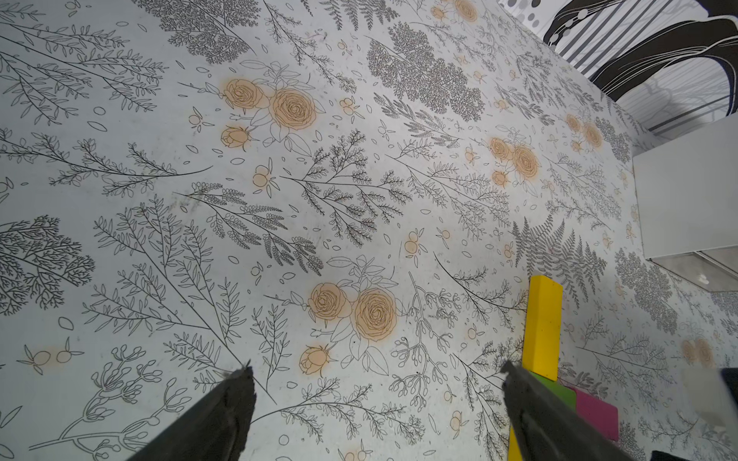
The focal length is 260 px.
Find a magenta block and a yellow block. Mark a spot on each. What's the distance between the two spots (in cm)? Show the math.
Magenta block: at (595, 410), depth ≈ 24.9 cm
Yellow block: at (547, 292), depth ≈ 26.4 cm
Gap across the image ≈ 11.1 cm
Depth gap = 26.4 − 24.9 = 1.5 cm
Total distance = √(gap across the image² + depth gap²) = √(11.1² + 1.5²) = 11.2 cm
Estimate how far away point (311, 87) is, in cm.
24.1
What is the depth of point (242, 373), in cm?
9.3
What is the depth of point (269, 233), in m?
0.198
